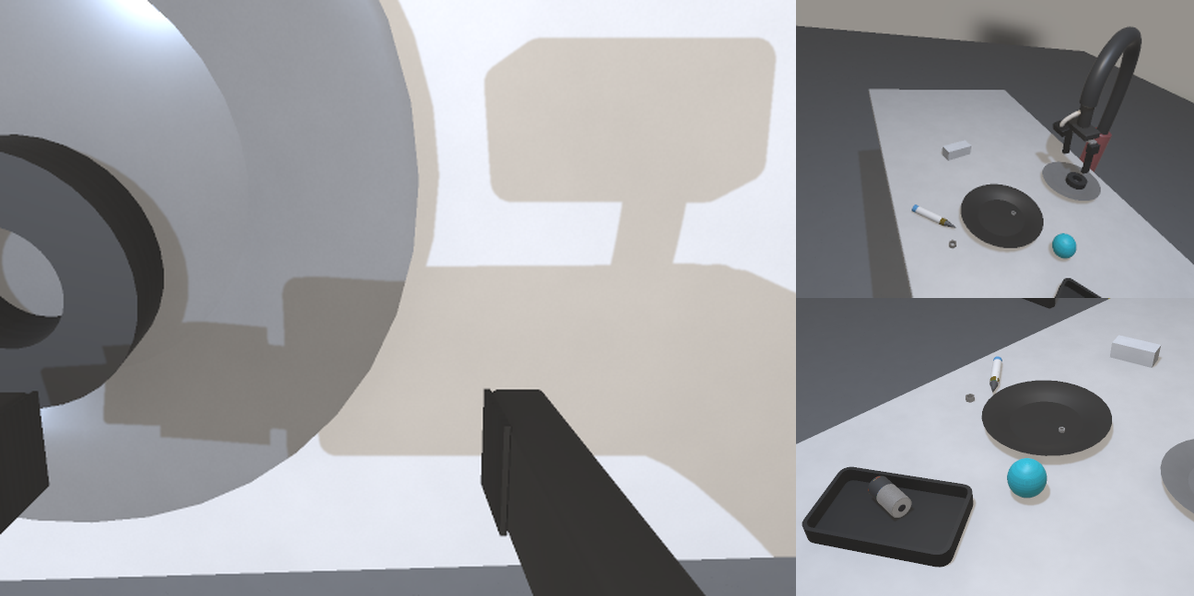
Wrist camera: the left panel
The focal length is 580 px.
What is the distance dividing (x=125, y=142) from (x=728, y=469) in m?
0.20

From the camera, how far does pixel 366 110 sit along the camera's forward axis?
12.7cm

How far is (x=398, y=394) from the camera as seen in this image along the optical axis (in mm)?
175

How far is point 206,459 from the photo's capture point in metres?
0.16

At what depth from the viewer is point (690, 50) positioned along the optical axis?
0.462 ft

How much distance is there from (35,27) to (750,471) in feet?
0.78

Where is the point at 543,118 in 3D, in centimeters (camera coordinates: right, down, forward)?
(3.6, -4.5, 14.5)

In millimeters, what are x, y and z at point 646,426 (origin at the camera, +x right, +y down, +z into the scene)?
(75, 39, 183)

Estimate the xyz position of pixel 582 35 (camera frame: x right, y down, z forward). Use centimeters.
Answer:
(4.3, -6.2, 13.8)

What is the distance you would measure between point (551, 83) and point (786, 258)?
0.08 meters

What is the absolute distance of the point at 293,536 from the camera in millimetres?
196

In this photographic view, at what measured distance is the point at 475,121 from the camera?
0.475 feet

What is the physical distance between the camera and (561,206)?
15.5 centimetres

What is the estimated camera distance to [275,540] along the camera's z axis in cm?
19.6

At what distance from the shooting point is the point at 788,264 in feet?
0.54
